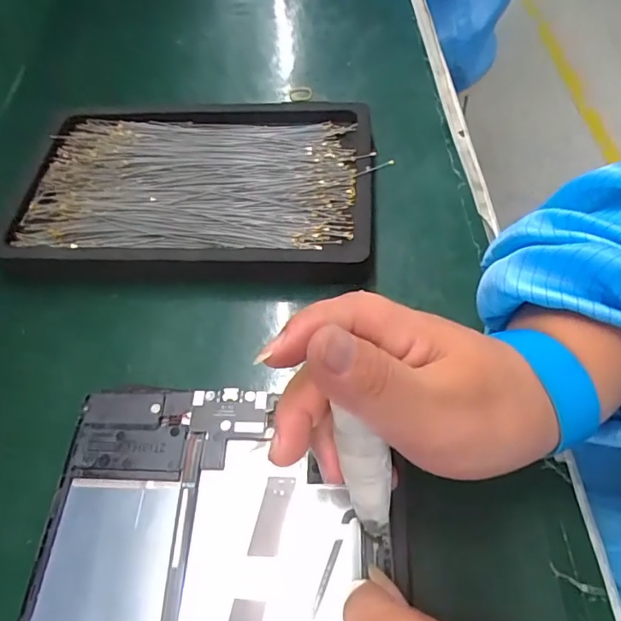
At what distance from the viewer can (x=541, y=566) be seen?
222 mm

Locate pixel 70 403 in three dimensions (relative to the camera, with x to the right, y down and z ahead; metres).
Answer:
(-0.136, 0.053, 0.285)

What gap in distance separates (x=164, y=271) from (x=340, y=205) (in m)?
0.12

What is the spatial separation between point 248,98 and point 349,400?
14.49 inches

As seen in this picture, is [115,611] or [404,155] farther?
[404,155]

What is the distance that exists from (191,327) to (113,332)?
4.8cm

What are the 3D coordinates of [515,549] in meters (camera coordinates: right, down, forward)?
(0.091, 0.107, 0.226)

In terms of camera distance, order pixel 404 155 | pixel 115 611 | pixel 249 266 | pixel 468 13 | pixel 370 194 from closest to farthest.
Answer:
pixel 115 611 < pixel 249 266 < pixel 370 194 < pixel 404 155 < pixel 468 13

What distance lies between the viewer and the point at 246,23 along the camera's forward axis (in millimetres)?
485

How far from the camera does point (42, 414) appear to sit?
28.1 centimetres

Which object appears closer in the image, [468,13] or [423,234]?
[423,234]

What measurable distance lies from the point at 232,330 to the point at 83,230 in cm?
12.4

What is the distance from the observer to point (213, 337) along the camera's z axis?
0.30 m

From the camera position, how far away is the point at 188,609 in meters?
0.20

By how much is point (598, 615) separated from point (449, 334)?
0.460 feet

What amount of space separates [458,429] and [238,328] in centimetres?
16.8

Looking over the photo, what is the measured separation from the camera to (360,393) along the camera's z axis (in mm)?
160

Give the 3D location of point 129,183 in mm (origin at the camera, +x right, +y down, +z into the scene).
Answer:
(-125, -88, 348)

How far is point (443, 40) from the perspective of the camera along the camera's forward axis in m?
0.76

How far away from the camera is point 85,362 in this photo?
0.30 meters

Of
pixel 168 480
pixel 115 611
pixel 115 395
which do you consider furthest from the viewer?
pixel 115 395

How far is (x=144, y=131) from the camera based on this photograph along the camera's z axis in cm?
38.0

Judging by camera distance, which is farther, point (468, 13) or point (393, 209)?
point (468, 13)
